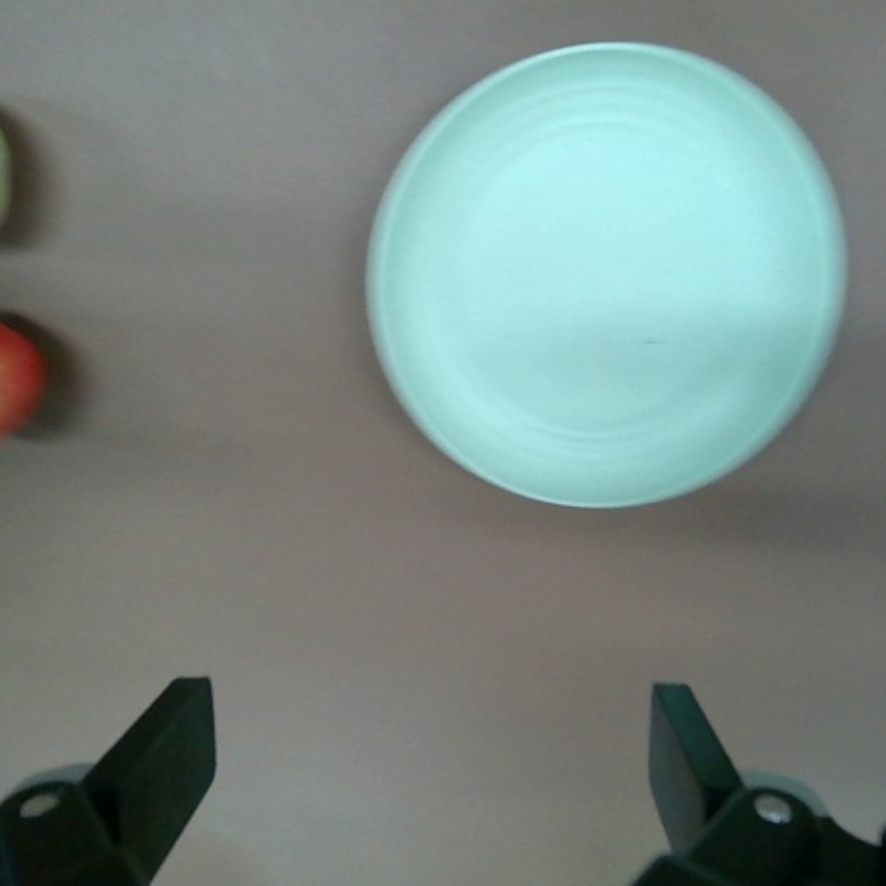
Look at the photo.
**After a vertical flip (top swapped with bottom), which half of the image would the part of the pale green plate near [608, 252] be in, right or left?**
Right.

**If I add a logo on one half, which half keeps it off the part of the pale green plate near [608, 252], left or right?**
Left.

